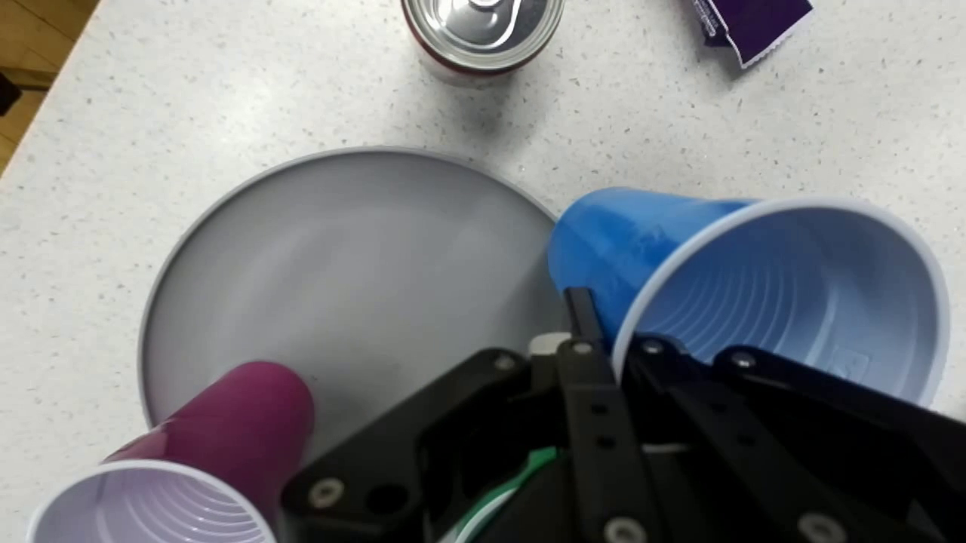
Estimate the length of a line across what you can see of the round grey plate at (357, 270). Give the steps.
Physical span ~ 23.2 cm
Edges: (141, 390), (523, 196)
Span in pixels = sqrt((523 - 141)**2 + (390 - 196)**2) = 428 px
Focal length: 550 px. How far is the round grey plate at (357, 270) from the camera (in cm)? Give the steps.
Distance = focal length * physical span / span in pixels = 550 * 23.2 / 428 = 29.8 cm
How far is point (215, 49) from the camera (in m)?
0.272
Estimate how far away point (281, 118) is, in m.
0.283
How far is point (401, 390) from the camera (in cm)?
32.4
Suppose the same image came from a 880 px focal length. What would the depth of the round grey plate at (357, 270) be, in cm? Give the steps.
Distance = focal length * physical span / span in pixels = 880 * 23.2 / 428 = 47.7 cm
